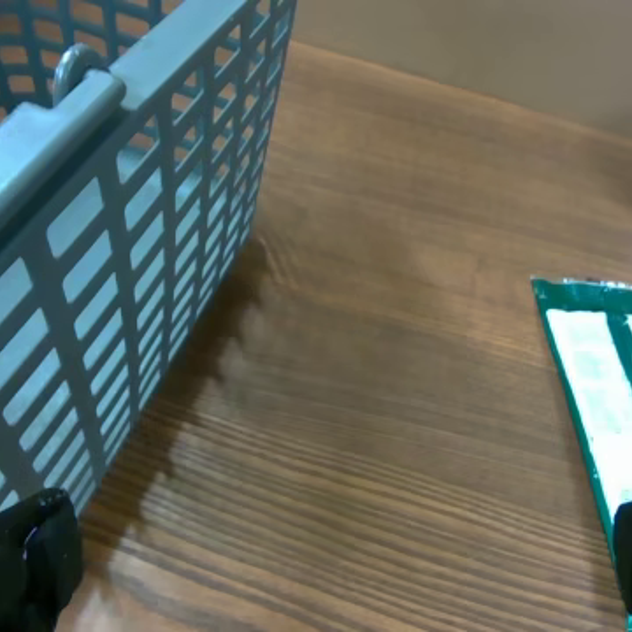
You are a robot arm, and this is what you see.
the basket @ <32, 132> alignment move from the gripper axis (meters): left by 0.08, up by 0.05
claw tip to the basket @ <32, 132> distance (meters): 0.12
